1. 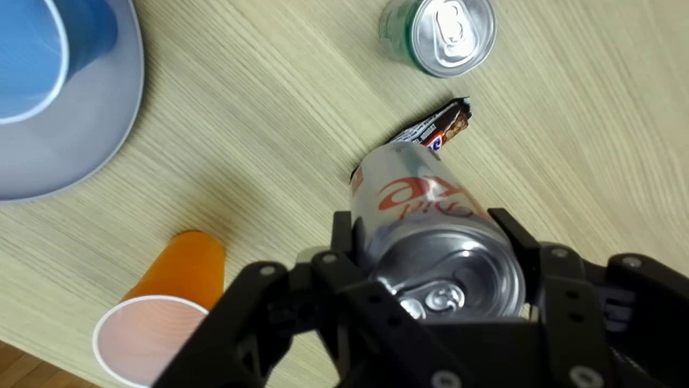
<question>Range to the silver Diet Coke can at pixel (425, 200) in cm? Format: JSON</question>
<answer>{"estimate_cm": 14.1}</answer>
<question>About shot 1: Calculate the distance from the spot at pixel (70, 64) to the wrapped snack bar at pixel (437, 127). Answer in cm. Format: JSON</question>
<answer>{"estimate_cm": 27.2}</answer>
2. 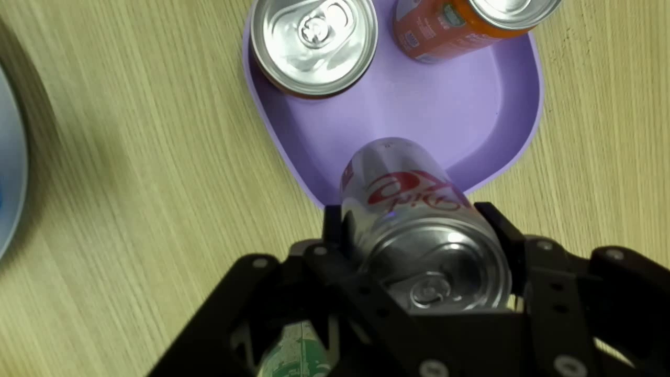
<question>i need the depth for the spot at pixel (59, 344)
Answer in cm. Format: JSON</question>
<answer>{"estimate_cm": 28.5}</answer>
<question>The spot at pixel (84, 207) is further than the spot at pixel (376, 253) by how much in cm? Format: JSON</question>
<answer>{"estimate_cm": 13.9}</answer>
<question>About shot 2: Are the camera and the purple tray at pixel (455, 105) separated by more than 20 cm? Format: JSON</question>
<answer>{"estimate": true}</answer>
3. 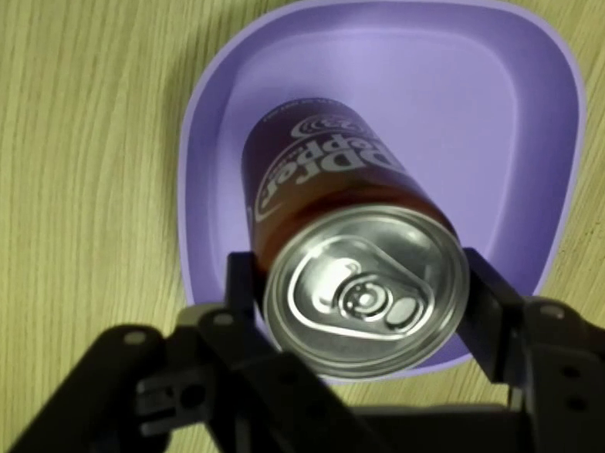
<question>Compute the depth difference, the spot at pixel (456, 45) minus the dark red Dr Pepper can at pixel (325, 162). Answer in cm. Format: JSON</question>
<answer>{"estimate_cm": 10.1}</answer>
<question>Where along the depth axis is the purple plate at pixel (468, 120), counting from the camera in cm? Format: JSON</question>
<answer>{"estimate_cm": 28.4}</answer>
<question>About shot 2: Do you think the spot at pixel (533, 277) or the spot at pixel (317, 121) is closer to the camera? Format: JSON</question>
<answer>{"estimate": "spot at pixel (533, 277)"}</answer>
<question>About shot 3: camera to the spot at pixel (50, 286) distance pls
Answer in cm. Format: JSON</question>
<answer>{"estimate_cm": 26.7}</answer>
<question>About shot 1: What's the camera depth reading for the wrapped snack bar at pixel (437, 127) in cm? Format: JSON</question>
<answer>{"estimate_cm": 35.4}</answer>
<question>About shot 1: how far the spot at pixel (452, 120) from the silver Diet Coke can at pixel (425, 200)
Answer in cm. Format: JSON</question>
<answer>{"estimate_cm": 23.3}</answer>
